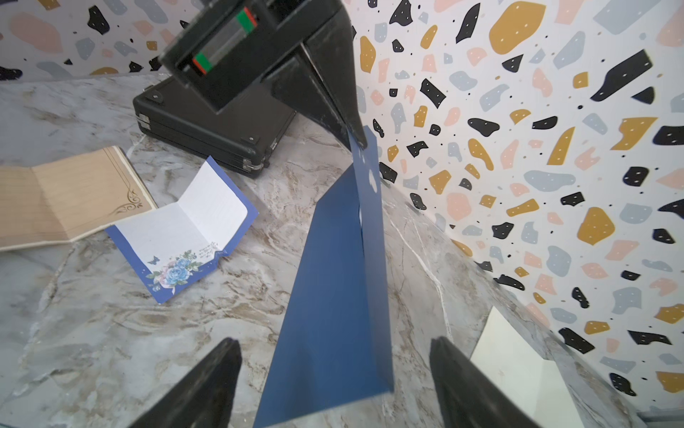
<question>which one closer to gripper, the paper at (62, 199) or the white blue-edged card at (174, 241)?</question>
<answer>the white blue-edged card</answer>
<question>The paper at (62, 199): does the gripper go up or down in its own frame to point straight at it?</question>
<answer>down</answer>
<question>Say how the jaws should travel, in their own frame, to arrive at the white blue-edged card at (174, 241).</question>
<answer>219 mm left, 87 mm down, 205 mm forward</answer>
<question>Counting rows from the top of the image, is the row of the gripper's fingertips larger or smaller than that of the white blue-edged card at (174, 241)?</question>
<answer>larger</answer>
